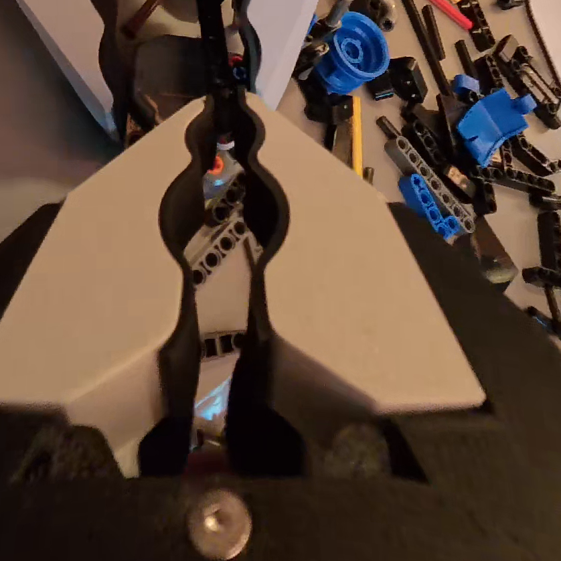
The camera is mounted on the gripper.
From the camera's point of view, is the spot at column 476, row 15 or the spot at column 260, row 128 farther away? The spot at column 476, row 15
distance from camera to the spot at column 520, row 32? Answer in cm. 31.7 cm
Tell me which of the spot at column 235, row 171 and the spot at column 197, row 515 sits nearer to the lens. The spot at column 197, row 515
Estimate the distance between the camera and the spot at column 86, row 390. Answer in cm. 6.7 cm
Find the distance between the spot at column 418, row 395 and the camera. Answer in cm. 7.2 cm
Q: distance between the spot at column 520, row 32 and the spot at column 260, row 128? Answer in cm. 28.2 cm
